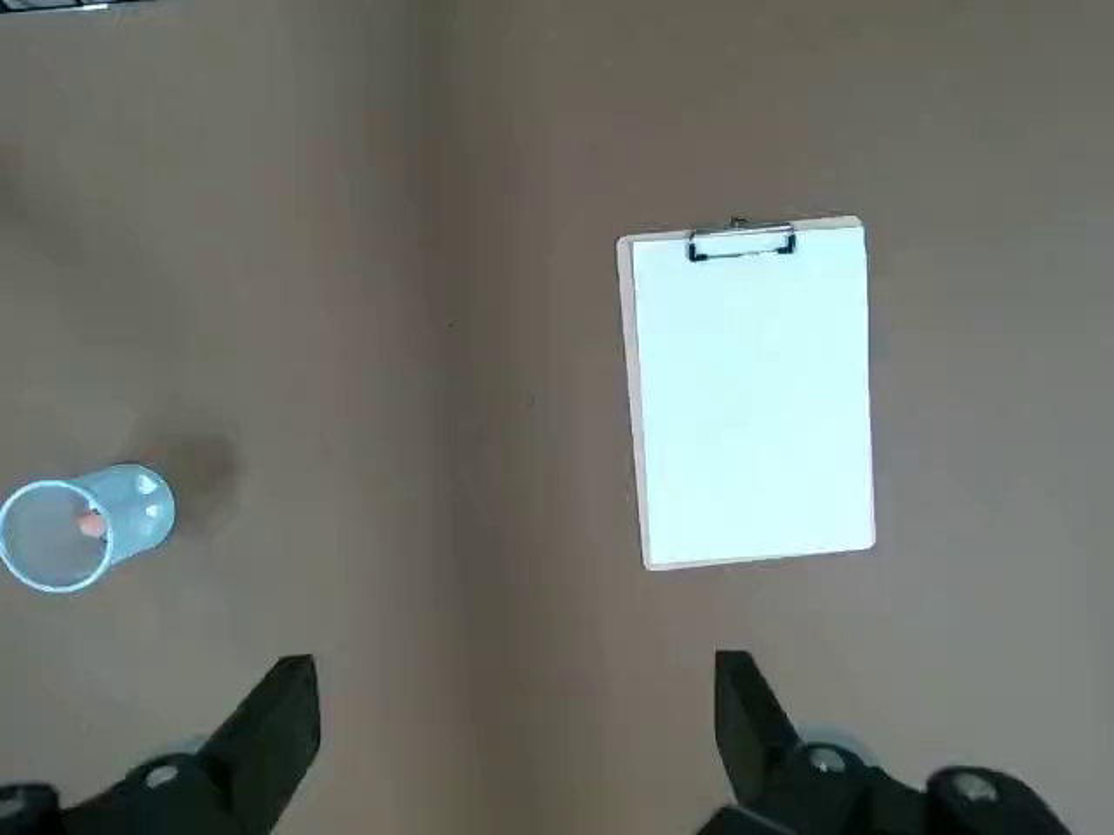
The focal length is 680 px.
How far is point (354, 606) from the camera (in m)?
0.629
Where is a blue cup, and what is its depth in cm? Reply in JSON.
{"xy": [53, 548], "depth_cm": 55.1}
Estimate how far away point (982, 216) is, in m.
0.600
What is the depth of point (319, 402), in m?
0.609
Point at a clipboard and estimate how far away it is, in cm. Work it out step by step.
Position in the image: (744, 313)
Endpoints: (739, 219), (766, 559)
Apparent size = √((766 - 739)² + (559 - 219)²) = 341 px
Physical size ≈ 31.3 cm
Distance from the camera = focal length × physical size / apparent size = 680 × 31.3 / 341 = 62.4 cm
